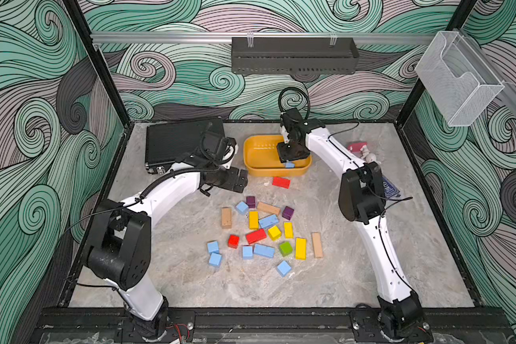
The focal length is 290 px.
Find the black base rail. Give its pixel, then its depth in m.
(449, 325), 0.763 m
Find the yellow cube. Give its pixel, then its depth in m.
(275, 233), 0.896 m
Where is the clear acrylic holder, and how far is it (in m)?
(458, 79), 0.802 m
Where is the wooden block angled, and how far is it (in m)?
(261, 206), 0.976 m
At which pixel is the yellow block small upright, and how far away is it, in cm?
(288, 227), 92.4 cm
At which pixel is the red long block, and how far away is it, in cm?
(259, 234), 91.1 cm
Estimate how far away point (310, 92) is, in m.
1.180
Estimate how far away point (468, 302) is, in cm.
79.3
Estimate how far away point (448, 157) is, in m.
0.994
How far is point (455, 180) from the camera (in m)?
0.960
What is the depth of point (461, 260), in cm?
91.5
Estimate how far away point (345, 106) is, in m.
1.235
